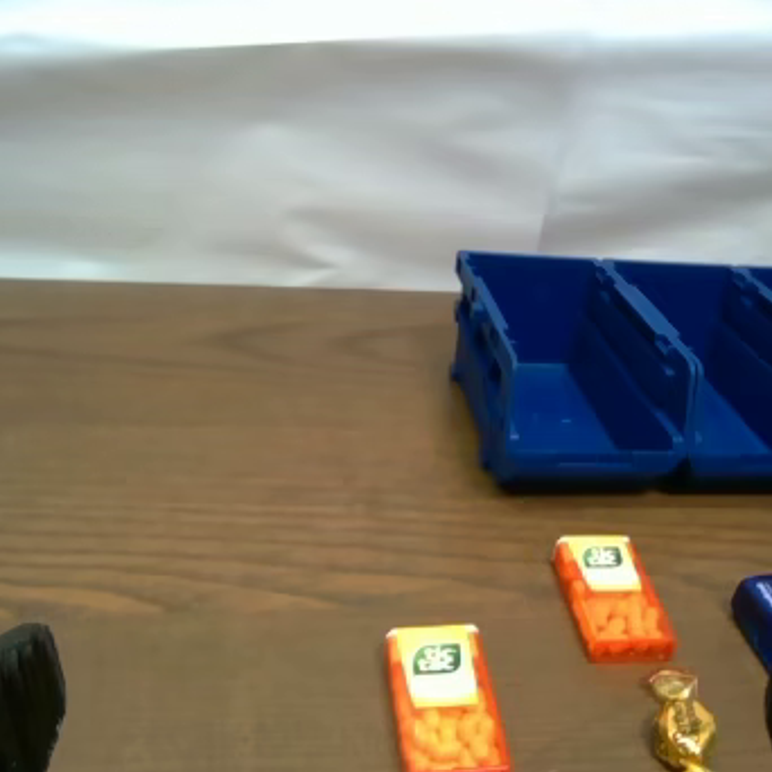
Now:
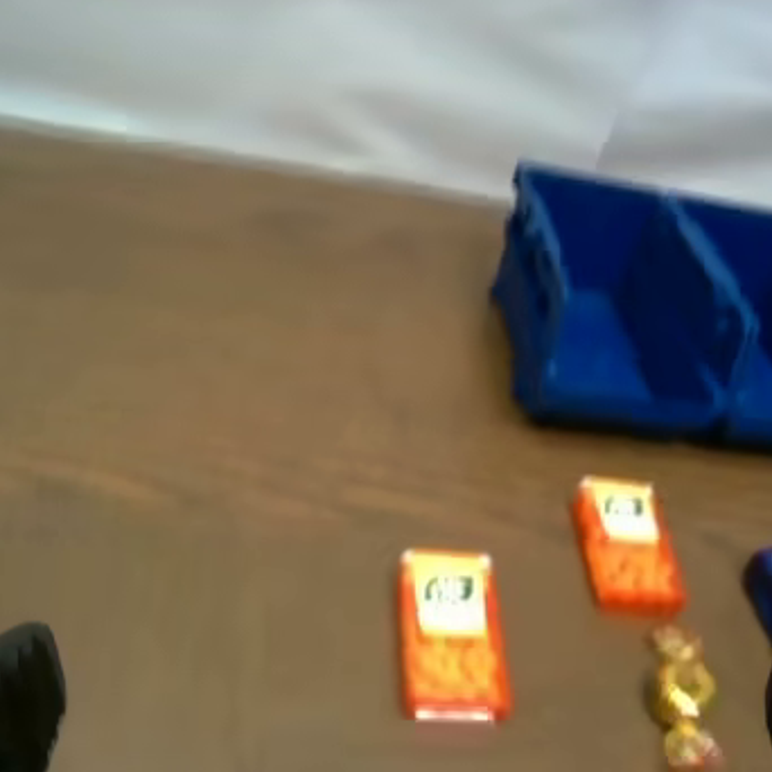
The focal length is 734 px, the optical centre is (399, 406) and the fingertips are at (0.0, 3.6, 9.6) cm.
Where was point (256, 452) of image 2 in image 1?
[234, 554]
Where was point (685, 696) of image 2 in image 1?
[687, 736]
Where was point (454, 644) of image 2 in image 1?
[448, 714]
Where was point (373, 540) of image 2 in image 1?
[359, 623]
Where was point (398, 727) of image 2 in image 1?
out of view
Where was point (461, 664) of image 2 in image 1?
[457, 734]
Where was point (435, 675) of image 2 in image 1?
[432, 748]
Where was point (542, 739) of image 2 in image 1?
out of view
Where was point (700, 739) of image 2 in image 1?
out of view
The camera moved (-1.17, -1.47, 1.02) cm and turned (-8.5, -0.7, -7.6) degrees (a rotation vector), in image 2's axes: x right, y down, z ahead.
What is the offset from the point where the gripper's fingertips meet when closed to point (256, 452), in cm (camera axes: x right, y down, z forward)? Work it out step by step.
In image 1: (234, 554)
Lens distortion: small
Corrected for the turn = (234, 554) rotated by (8.5, 0.7, 7.6) degrees = (235, 421)
Shift in y = 421 - 452 = -31 px
Pixels from centre = 421 - 406 = 15 px
Depth = (focal length · move down - pixels from centre · move ahead) / shift = (734 · (-1.47) - 15 · 1.02) / (-31) = (-1078.98 - 15.3) / (-31) = -1094.28 / (-31) = 35.3 cm
Right of the camera = (x - centre x) · depth / focal length = (256 - 399) · 35.3 / 734 = -6.9 cm
Down from the camera = (y - centre y) · depth / focal length = (452 - 406) · 35.3 / 734 = 2.2 cm
Offset = (right, down, depth) - fingertips = (-6.9, 2.2, 35.3) - (0.0, 3.6, 9.6) = (-6.9, -1.4, 25.7) cm
Would the fingertips close on that exact spot? no
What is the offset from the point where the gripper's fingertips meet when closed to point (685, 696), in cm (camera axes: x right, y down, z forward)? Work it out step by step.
In image 1: (687, 736)
Lens distortion: small
Corrected for the turn = (687, 736) rotated by (8.5, 0.7, 7.6) degrees = (644, 647)
Shift in y = 647 - 696 = -49 px
Pixels from centre = 647 - 406 = 241 px
Depth = (focal length · move down - pixels from centre · move ahead) / shift = (734 · (-1.47) - 241 · 1.02) / (-49) = (-1078.98 - 245.82) / (-49) = -1324.8 / (-49) = 27.0 cm
Right of the camera = (x - centre x) · depth / focal length = (685 - 399) · 27.0 / 734 = 10.5 cm
Down from the camera = (y - centre y) · depth / focal length = (696 - 406) · 27.0 / 734 = 10.7 cm
Offset = (right, down, depth) - fingertips = (10.5, 10.7, 27.0) - (0.0, 3.6, 9.6) = (10.5, 7.1, 17.4) cm
Would the fingertips close on that exact spot? no
